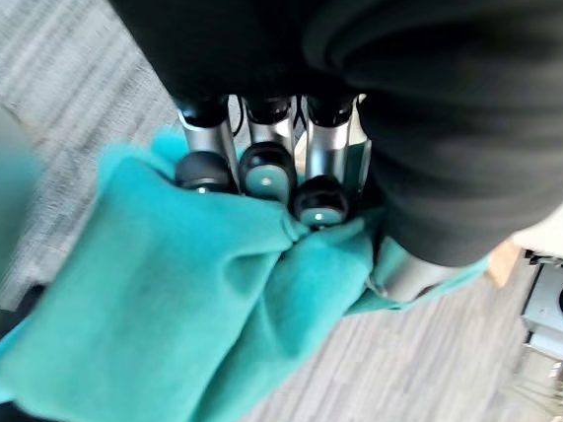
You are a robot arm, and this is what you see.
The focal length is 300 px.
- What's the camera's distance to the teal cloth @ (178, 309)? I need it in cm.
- approximately 9.5 cm
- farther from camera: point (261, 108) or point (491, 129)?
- point (261, 108)
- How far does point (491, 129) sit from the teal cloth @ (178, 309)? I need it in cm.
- approximately 9.4 cm
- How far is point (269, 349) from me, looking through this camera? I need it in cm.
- approximately 10.2 cm
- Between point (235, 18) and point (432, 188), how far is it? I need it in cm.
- approximately 5.7 cm
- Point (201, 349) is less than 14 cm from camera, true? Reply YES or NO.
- YES
